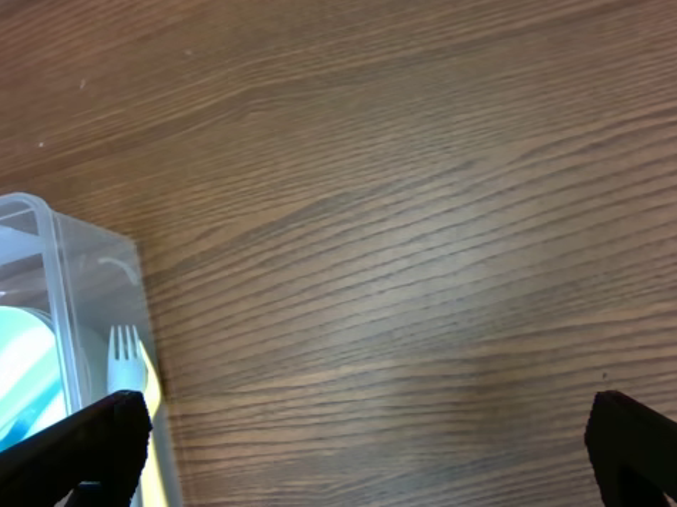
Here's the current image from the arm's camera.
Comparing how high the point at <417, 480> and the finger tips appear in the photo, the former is lower.
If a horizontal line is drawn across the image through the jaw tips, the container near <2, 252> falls above it.
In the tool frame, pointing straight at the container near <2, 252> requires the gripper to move down.
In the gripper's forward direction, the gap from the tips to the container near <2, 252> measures 22.3 centimeters.
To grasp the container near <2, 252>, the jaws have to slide left.
